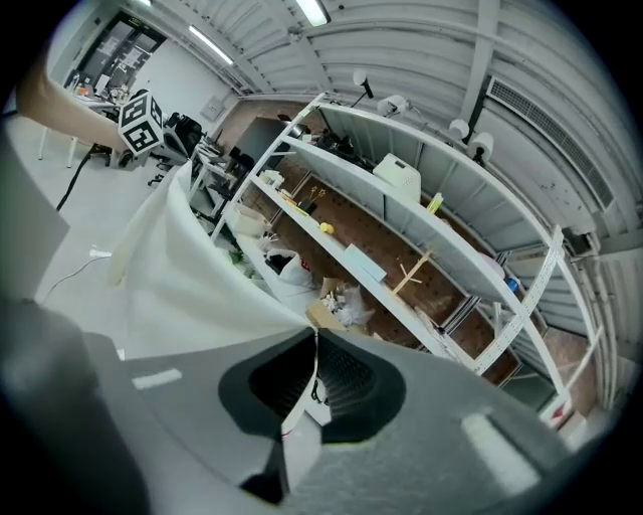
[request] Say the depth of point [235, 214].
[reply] 105 cm
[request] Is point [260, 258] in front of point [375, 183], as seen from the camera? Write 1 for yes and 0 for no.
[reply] 0
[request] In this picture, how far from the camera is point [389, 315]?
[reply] 120 cm
